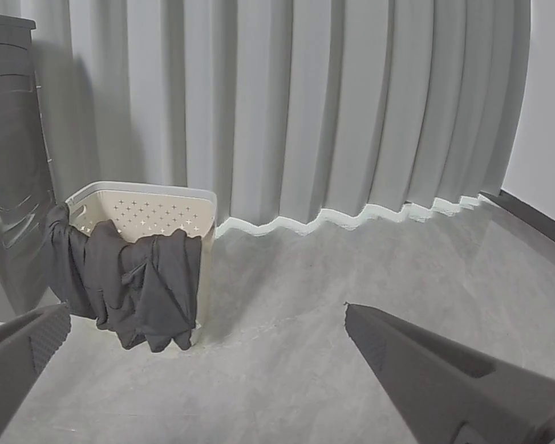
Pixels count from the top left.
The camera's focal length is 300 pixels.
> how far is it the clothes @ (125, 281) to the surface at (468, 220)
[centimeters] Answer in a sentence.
The estimated distance from the surface at (468, 220) to the clothes @ (125, 281) is 159.7 cm.
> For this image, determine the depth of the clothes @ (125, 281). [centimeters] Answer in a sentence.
In camera coordinates, the clothes @ (125, 281) have a depth of 53.1 cm.
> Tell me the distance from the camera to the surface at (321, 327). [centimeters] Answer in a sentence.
The camera's distance to the surface at (321, 327) comes out to 86.8 cm.
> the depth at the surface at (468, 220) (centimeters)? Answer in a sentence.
The picture puts the surface at (468, 220) at a depth of 148.4 cm.
